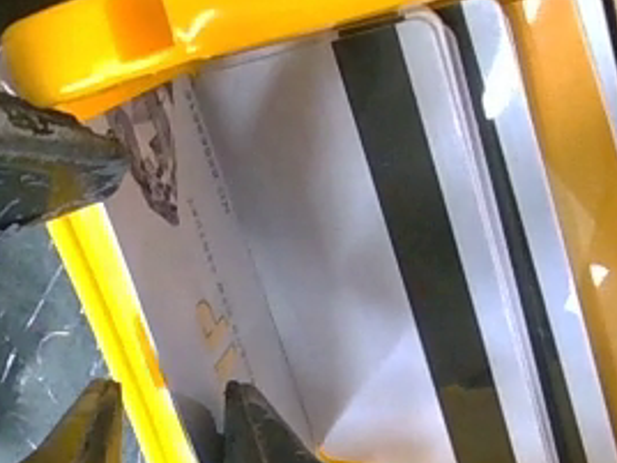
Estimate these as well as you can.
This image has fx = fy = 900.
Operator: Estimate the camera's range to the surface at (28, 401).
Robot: around 22.1 cm
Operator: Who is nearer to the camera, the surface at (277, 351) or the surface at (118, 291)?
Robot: the surface at (118, 291)
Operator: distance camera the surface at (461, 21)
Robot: around 13.7 cm
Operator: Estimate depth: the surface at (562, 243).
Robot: around 14.4 cm
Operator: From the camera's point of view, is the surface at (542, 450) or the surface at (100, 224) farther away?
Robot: the surface at (542, 450)
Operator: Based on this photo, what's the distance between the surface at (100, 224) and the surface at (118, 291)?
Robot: around 1.2 cm
